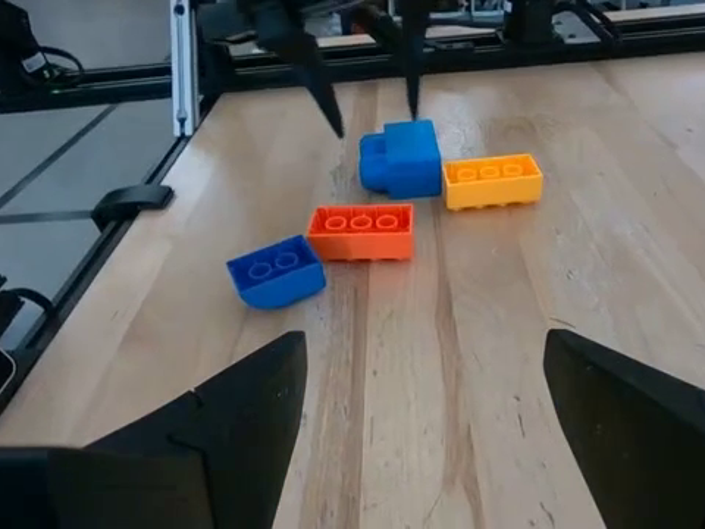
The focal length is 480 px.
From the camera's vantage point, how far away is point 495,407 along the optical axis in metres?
0.211

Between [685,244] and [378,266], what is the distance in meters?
0.186

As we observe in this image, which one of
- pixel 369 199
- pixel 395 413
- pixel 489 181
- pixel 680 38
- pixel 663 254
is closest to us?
pixel 395 413

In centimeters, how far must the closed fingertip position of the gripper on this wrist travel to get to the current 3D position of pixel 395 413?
11.8

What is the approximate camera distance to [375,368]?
0.237m

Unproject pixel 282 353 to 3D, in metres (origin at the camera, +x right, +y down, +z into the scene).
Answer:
(-0.013, 0.017, 0.092)

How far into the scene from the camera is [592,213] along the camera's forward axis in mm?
309

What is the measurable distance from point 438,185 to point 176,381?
0.213m

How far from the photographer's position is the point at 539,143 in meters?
0.390

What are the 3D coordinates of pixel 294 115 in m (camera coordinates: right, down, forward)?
(-0.059, -0.153, 0.494)

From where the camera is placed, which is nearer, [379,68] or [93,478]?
[93,478]

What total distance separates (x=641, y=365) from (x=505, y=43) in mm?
533

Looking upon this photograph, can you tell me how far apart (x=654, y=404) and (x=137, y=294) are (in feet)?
0.976

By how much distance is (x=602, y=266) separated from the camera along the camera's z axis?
0.270 metres

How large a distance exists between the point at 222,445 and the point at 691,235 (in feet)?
1.033

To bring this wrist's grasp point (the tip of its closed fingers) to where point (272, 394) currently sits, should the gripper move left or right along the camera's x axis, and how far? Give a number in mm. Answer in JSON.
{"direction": "left", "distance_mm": 30}

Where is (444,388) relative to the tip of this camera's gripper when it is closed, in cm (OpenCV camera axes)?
(2.7, 3.9, 11.5)

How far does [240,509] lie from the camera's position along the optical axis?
71 millimetres

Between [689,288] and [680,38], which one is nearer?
[689,288]

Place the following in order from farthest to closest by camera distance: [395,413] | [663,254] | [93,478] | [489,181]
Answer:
[489,181] → [663,254] → [395,413] → [93,478]

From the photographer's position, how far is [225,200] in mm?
380

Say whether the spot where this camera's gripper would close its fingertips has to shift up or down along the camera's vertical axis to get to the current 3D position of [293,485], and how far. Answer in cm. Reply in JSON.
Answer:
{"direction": "down", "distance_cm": 7.2}

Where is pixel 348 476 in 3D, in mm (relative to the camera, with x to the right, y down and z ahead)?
(-1, 88, 197)

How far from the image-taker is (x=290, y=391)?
9.1cm

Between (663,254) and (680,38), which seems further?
(680,38)

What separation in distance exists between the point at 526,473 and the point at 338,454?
7.8 cm

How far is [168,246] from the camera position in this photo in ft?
1.122
